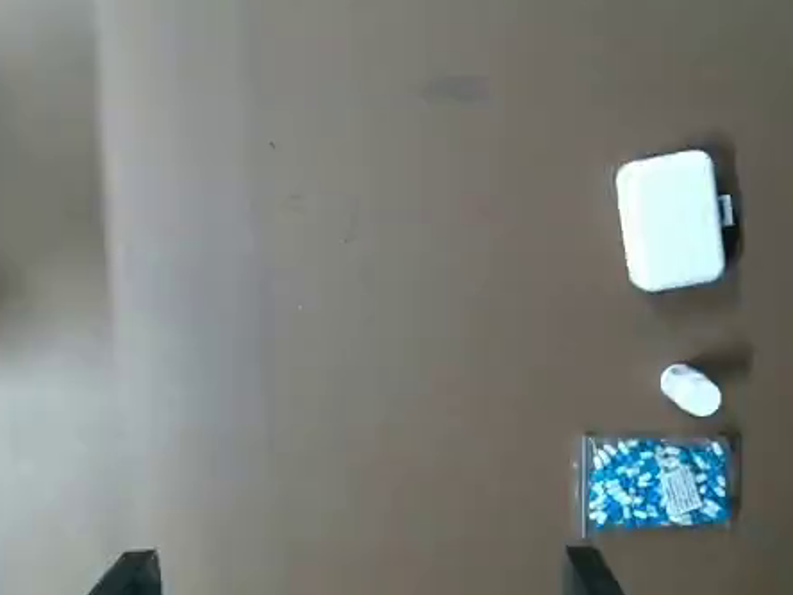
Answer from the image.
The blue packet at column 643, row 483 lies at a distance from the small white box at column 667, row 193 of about 258 millimetres.
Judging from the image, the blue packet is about 136 millimetres long.
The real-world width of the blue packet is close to 81 millimetres.
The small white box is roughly 78 millimetres across.
